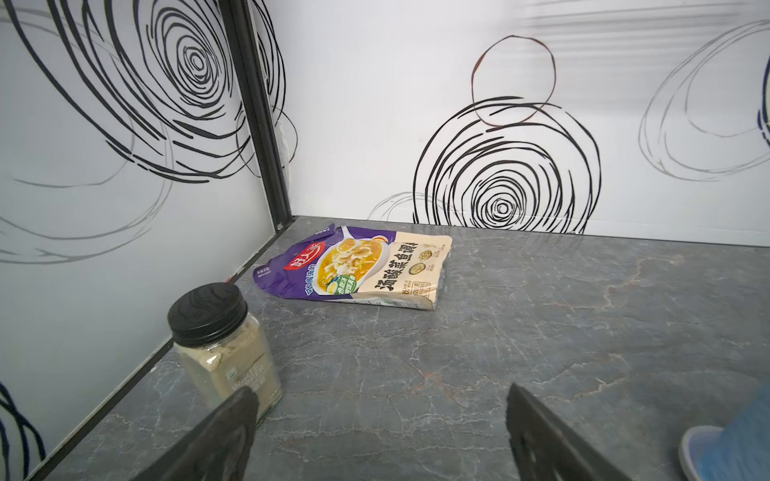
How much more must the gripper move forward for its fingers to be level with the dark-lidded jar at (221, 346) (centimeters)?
Roughly 6.1cm.
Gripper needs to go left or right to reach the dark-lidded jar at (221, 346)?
My answer: left.
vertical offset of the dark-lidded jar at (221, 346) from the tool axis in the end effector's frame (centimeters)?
It's 4.2cm down.
